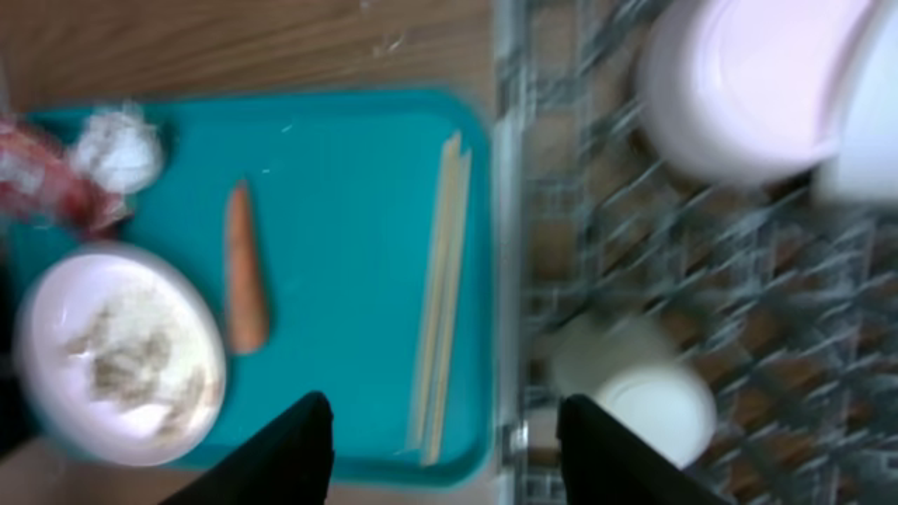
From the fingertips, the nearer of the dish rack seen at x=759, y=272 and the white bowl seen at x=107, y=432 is the dish rack.
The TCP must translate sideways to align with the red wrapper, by thirty-two centimetres left.
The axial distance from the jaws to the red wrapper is twenty-eight centimetres.
